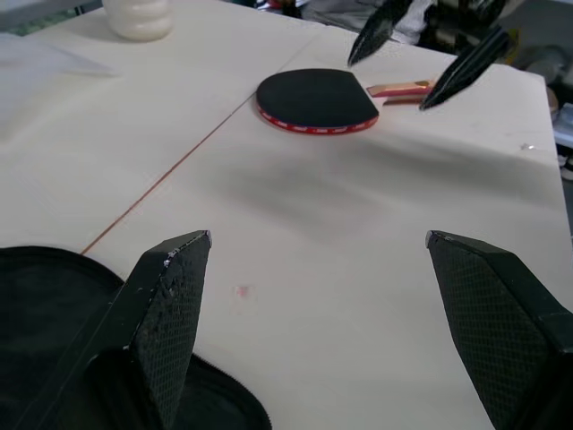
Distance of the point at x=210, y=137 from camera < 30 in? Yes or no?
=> yes
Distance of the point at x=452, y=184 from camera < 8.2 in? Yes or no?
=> no
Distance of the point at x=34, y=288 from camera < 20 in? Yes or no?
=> yes
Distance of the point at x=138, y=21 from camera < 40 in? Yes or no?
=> yes
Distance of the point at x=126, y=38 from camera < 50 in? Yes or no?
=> yes
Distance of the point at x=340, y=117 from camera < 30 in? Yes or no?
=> yes
